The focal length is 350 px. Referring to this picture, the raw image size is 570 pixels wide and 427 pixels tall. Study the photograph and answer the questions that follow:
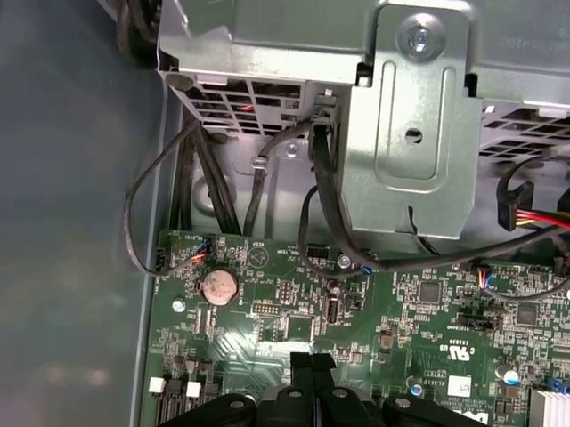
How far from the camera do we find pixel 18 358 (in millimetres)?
108

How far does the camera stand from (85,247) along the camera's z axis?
0.457 feet

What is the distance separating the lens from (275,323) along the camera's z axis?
0.207m

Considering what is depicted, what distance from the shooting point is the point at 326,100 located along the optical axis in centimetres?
14.5

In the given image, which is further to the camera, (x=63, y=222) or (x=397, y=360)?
(x=397, y=360)

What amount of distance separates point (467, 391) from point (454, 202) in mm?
140

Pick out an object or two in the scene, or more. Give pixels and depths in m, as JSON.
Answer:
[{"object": "metal bracket", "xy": [410, 133], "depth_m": 0.127}]

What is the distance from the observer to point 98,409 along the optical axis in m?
0.162

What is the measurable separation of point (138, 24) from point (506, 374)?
0.818 ft

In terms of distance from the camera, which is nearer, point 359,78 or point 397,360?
point 359,78

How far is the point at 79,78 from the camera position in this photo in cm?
12.5

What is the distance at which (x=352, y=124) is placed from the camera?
0.128 metres

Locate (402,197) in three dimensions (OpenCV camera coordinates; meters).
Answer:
(0.042, -0.008, 0.126)

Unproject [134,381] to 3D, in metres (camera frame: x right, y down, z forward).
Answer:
(-0.086, 0.093, 0.200)

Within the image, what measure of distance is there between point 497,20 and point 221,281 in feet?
0.573

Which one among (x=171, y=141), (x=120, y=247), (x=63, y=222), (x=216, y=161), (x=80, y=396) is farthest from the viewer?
(x=216, y=161)

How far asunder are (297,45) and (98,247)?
0.115 m

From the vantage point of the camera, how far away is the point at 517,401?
7.96 inches
